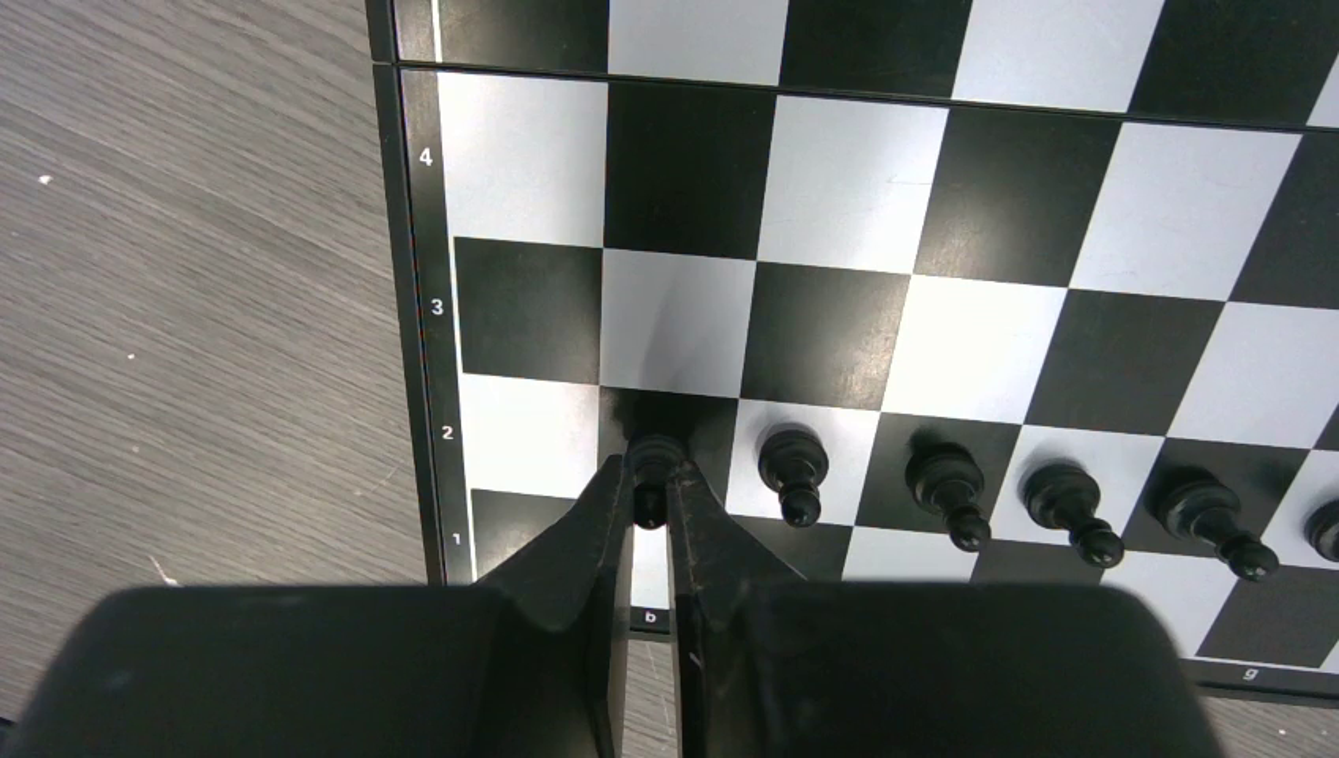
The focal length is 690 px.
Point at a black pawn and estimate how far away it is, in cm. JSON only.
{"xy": [1061, 496], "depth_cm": 15.0}
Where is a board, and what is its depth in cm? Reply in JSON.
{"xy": [889, 225], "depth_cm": 13.4}
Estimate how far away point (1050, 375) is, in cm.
14.5
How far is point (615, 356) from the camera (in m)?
0.151
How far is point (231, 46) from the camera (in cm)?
14.4
